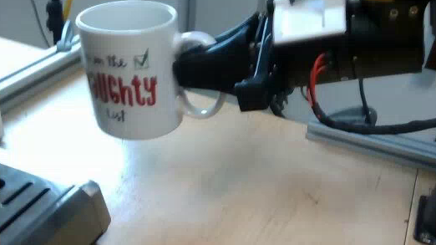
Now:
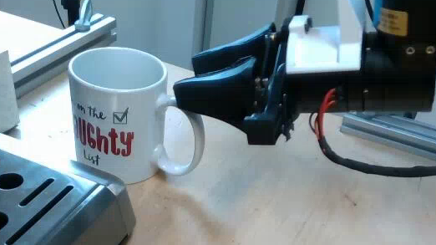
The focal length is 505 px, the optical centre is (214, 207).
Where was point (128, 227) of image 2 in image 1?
[103, 226]
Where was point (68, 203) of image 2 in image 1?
[45, 202]
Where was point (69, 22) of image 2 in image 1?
[54, 42]
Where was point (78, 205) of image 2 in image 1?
[55, 204]
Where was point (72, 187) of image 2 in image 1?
[49, 189]
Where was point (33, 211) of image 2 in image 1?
[14, 209]
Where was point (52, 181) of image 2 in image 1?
[31, 184]
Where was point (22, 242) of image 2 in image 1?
[4, 236]
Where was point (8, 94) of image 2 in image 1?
out of view
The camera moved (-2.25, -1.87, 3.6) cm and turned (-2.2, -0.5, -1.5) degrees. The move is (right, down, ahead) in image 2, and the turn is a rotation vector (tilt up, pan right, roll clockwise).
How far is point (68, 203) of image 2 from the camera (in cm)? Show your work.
In image 1: (45, 202)
Lens distortion: small
Corrected for the turn = (45, 202) rotated by (2.2, 0.5, 1.5) degrees = (50, 178)
Shift in y = 178 - 203 = -25 px
Pixels from centre = 178 - 207 = -29 px
Depth = (focal length * move down - pixels from centre * move ahead) / shift = (505 * (-1.87) - (-29) * 3.6) / (-25) = (-944.35 - (-104.4)) / (-25) = -839.95 / (-25) = 33.6 cm
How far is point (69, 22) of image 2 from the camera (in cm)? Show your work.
In image 1: (54, 42)
Lens distortion: small
Corrected for the turn = (54, 42) rotated by (2.2, 0.5, 1.5) degrees = (61, 17)
Shift in x = 61 - 69 = -8 px, too small to triangulate
Estimated depth: about 103.8 cm
